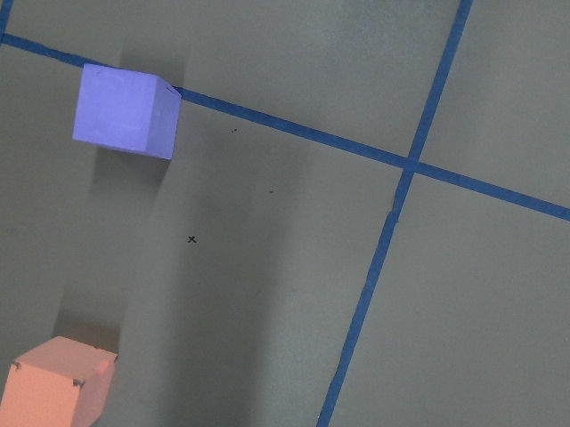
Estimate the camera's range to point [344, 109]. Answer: 36.6 cm from the camera.
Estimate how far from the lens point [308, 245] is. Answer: Around 37.0 cm.
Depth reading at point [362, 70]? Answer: 36.4 cm.
